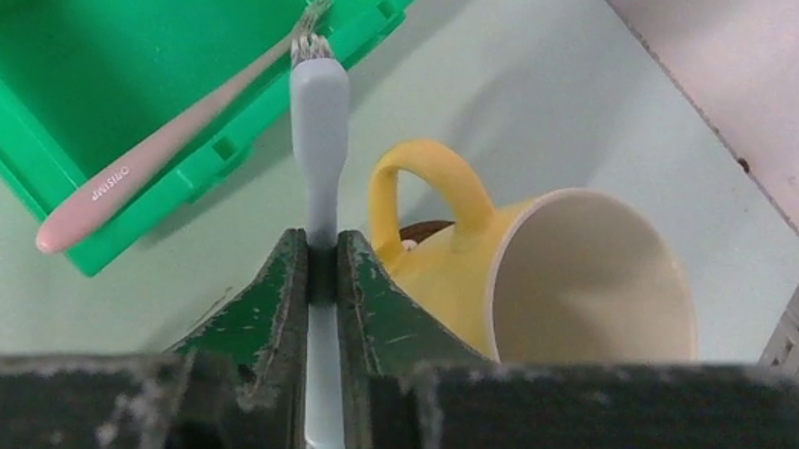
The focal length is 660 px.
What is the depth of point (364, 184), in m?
0.323
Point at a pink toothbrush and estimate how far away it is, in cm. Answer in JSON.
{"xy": [110, 188], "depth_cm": 22.7}
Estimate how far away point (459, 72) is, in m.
0.364
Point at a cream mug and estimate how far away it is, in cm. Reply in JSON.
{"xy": [546, 278], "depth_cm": 24.4}
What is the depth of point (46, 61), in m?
0.277
